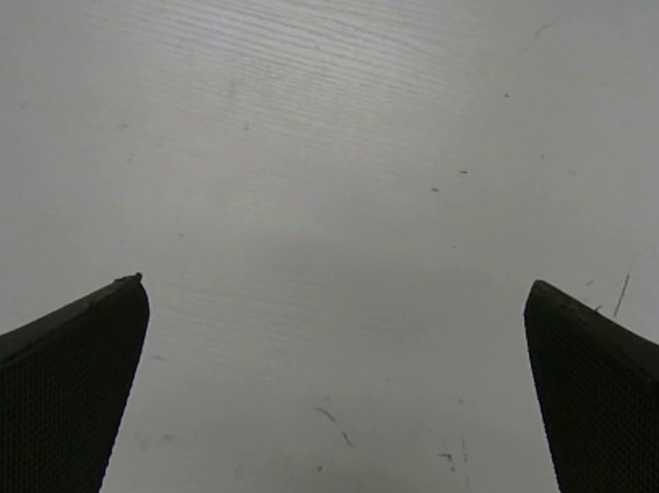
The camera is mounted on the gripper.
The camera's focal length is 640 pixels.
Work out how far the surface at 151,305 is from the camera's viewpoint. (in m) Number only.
0.414

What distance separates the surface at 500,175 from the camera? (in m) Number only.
0.409

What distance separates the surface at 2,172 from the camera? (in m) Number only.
0.410

